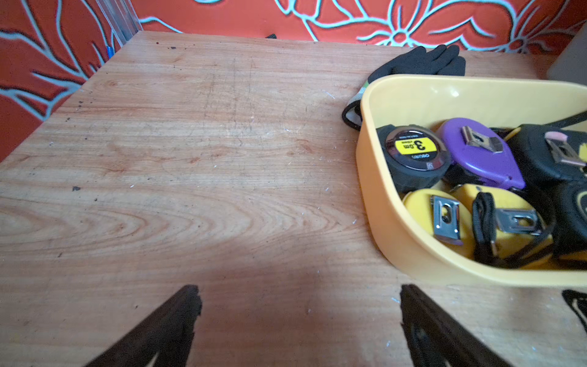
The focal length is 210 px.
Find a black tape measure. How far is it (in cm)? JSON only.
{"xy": [416, 154], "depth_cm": 17.2}
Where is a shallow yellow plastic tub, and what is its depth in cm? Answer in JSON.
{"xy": [402, 100], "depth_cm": 20.1}
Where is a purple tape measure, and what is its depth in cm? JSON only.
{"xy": [484, 162], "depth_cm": 17.7}
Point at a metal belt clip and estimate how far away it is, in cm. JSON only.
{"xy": [475, 139], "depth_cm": 18.8}
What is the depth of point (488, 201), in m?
0.14
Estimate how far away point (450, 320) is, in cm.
7.0
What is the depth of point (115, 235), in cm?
16.4
